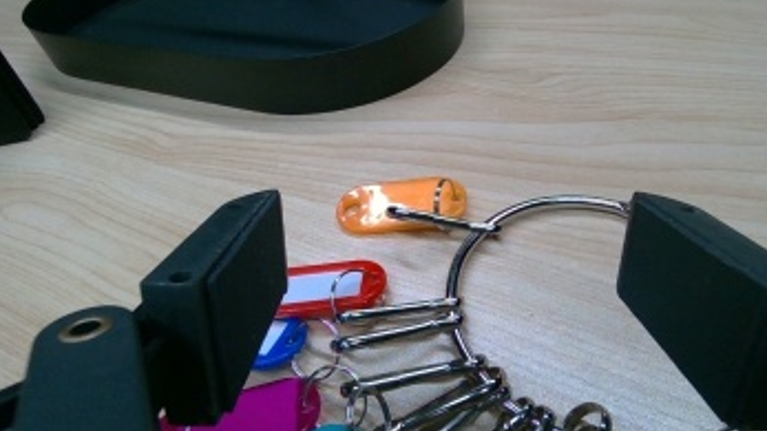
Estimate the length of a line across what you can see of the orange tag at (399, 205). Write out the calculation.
Real size ≈ 4.7 cm
Edges: (336, 210), (464, 200)
Apparent size = √((464 − 336)² + (210 − 200)²) = 128 px
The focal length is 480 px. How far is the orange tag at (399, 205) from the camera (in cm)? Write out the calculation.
Distance from the camera = focal length × real size ÷ apparent size = 480 × 4.7 ÷ 128 = 17.6 cm
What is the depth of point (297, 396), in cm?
12.6
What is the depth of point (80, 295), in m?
0.168
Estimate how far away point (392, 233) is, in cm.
17.1
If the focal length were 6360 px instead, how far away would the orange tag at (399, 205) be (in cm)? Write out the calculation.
Distance from the camera = focal length × real size ÷ apparent size = 6360 × 4.7 ÷ 128 = 233.5 cm
